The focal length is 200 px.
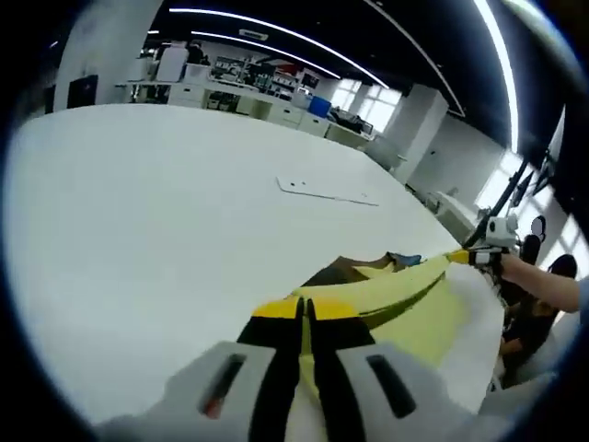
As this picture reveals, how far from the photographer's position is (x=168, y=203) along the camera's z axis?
232mm

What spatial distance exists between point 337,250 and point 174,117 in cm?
68.8

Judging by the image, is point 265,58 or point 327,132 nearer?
point 327,132

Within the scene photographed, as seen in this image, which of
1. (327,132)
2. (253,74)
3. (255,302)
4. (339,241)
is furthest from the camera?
(253,74)

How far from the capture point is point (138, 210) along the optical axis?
0.195m

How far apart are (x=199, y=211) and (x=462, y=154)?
16.553 feet

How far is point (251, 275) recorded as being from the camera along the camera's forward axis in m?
0.201

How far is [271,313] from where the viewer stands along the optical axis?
0.092 m

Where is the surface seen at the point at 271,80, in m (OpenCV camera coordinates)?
(-0.948, -4.120, 4.773)

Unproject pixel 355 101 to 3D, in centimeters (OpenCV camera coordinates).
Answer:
(169.3, -369.1, 529.2)

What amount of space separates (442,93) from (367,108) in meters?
2.524

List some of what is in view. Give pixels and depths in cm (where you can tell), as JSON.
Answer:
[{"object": "thin white strip", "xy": [327, 191], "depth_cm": 43.4}, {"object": "yellow cloth", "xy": [405, 304]}]

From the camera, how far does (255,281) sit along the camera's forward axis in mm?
198

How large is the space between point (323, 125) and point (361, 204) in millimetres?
2115

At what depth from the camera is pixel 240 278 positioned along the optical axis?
19.3cm

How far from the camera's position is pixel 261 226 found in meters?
0.270

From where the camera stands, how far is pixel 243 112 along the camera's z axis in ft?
12.284

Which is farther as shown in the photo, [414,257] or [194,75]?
[194,75]
